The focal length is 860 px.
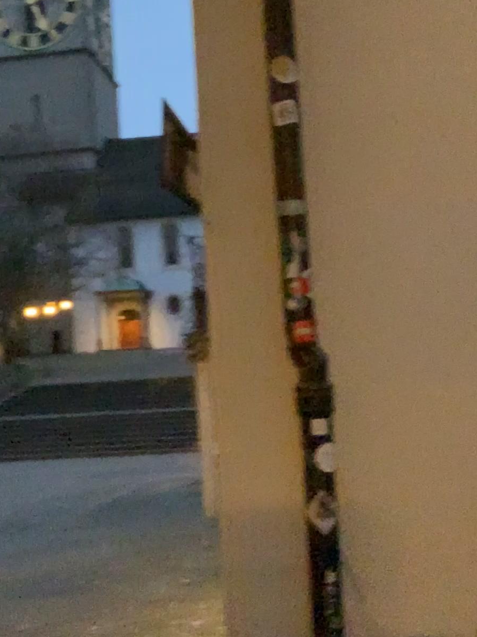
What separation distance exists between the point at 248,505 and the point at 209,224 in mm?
940

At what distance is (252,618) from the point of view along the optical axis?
281 centimetres

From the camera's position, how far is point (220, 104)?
2875mm

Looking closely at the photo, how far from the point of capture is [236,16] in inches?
114

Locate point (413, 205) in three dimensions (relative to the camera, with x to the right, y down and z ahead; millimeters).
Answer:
(578, -376, 2847)

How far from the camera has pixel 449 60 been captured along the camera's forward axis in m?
2.85

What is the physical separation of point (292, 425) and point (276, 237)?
24.4 inches

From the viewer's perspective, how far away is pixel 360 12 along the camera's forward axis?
2882 mm

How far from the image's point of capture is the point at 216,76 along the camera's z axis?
114 inches

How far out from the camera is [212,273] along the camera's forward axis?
289 cm

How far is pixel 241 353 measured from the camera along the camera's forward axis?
2.83 metres

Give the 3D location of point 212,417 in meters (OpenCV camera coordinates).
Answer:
(-0.08, 0.33, 2.83)

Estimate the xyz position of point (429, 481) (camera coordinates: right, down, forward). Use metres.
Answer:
(0.62, 0.53, 2.81)

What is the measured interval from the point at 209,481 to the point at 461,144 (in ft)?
4.56

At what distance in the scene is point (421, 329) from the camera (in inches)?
111
